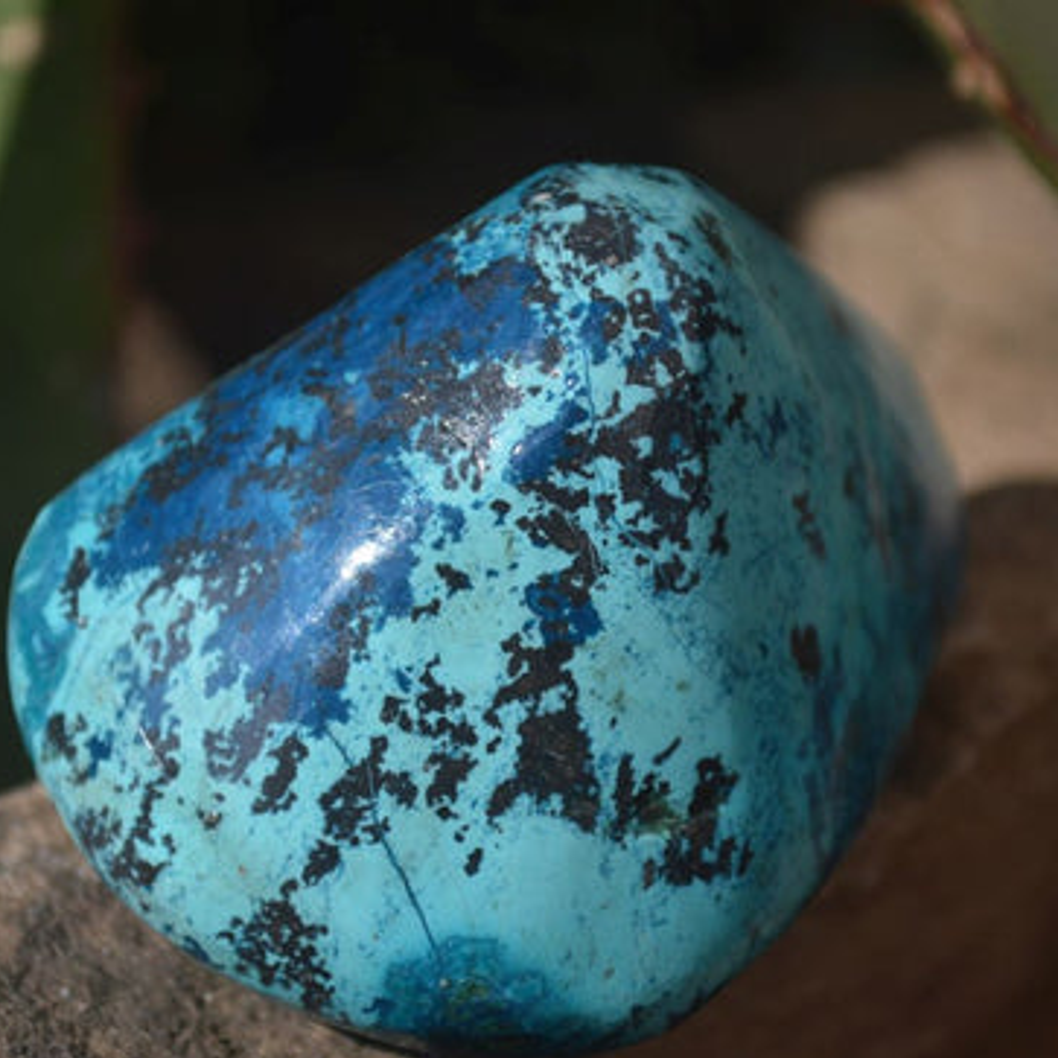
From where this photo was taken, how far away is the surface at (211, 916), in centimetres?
About 18.3cm

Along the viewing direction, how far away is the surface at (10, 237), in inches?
About 9.3in

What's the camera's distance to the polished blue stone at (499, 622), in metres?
About 0.176m

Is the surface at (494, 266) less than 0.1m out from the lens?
No

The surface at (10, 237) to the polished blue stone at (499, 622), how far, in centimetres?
About 7.9cm

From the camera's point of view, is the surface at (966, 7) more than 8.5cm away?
Yes

